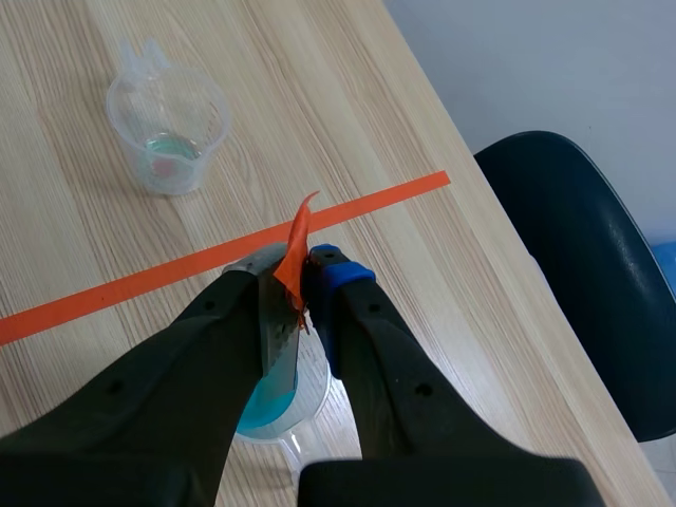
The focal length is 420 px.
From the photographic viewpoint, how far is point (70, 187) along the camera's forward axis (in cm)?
36.8

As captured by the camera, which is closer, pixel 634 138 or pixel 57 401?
pixel 57 401

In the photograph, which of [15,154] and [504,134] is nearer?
[15,154]

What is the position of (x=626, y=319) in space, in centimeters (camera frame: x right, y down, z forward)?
(37.8, 9.1, 54.7)

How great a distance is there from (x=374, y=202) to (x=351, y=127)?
10.4cm

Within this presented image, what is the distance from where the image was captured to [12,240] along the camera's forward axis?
338 mm

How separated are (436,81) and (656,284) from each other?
75.8 centimetres

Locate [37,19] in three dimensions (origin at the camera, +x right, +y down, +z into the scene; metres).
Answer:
(-0.308, -0.233, 0.410)

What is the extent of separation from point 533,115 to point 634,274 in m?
0.674

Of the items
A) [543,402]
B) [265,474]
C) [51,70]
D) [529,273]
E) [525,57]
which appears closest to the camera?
[265,474]

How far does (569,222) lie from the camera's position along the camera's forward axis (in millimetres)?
568

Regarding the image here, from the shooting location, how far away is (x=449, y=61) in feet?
3.370

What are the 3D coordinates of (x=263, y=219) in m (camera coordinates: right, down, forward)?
(-0.084, -0.033, 0.430)

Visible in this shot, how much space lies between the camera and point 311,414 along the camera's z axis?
38.2 cm

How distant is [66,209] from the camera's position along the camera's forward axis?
36.1 cm

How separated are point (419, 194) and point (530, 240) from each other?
0.635ft

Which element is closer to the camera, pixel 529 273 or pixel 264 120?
pixel 264 120

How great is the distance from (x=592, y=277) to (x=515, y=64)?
0.643 meters

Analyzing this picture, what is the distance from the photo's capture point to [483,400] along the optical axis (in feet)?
1.514

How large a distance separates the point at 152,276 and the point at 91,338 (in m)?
0.069

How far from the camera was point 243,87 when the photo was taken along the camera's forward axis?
47.7cm

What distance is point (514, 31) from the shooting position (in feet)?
3.003

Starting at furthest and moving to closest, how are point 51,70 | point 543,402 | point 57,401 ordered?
point 543,402 → point 51,70 → point 57,401
